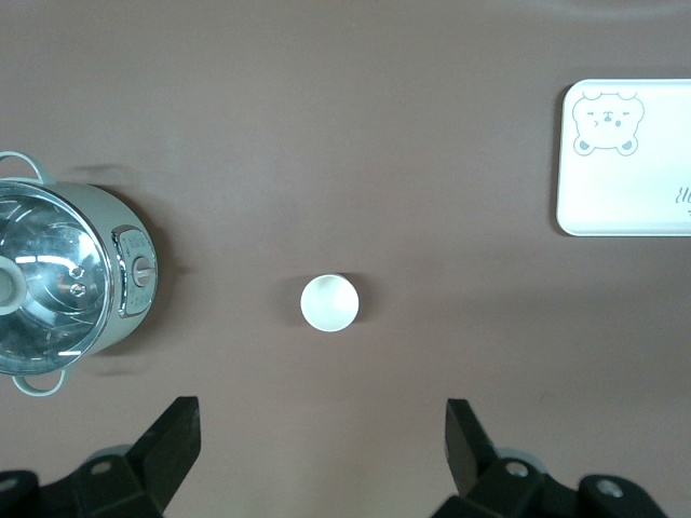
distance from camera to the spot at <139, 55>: 599 mm
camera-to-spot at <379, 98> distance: 603 mm
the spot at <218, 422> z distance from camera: 667 mm
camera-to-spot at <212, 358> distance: 655 mm
